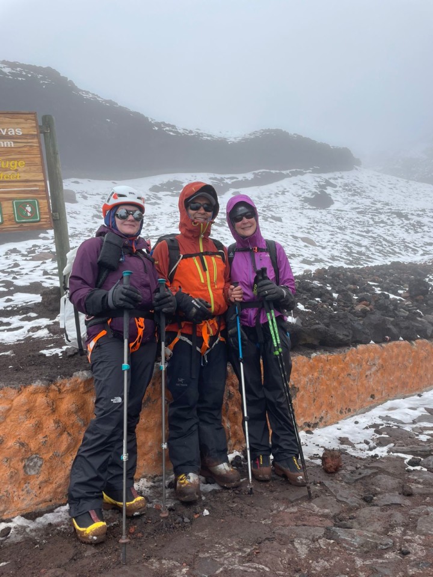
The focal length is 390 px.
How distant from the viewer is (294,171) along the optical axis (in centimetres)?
5228

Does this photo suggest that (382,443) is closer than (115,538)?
No

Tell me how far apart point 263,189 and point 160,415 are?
128ft

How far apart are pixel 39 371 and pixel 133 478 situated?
4.79ft

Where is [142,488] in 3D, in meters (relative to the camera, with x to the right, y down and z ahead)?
(-0.77, 2.09, 4.06)

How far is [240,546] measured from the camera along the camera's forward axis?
3121mm

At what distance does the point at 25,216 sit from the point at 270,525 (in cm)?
557

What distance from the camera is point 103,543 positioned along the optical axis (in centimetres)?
310

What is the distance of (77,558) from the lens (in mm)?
2941

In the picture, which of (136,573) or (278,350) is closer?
(136,573)

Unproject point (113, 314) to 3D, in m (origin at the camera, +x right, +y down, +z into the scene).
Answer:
(-0.93, 0.24, 3.51)

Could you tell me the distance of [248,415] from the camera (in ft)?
14.1

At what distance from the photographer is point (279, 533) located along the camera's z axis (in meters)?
3.29

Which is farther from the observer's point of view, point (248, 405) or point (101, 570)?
point (248, 405)

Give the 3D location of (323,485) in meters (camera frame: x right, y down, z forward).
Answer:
(1.13, 2.10, 4.13)

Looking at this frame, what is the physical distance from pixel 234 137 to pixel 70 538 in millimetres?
58195

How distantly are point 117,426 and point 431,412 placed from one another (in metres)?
5.49

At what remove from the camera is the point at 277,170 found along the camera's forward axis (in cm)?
5244

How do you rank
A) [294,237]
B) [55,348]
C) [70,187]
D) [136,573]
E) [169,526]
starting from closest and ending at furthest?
[136,573]
[169,526]
[55,348]
[294,237]
[70,187]

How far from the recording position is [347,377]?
6262 millimetres

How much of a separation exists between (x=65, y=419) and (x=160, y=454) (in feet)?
3.85

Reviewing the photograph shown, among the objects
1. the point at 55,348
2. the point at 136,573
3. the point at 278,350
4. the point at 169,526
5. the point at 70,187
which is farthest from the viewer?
the point at 70,187

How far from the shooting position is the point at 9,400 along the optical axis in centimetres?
356
